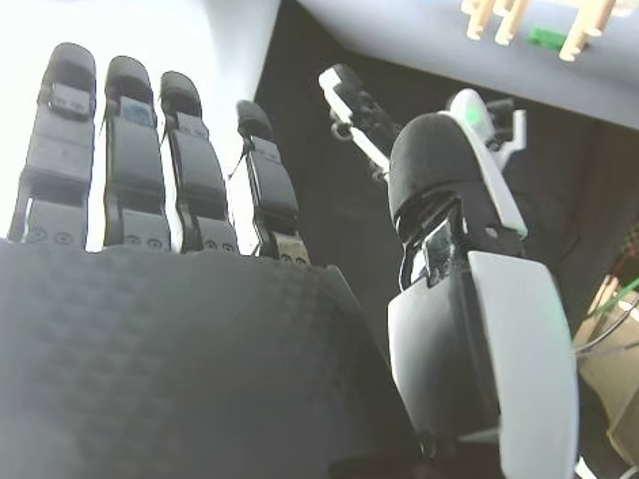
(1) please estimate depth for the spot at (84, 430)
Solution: Around 5.5cm.
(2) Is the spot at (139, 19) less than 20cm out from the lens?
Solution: No.
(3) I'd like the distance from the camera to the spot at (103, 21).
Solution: Around 30.7cm.
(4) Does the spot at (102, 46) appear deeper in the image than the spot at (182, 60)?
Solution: No.
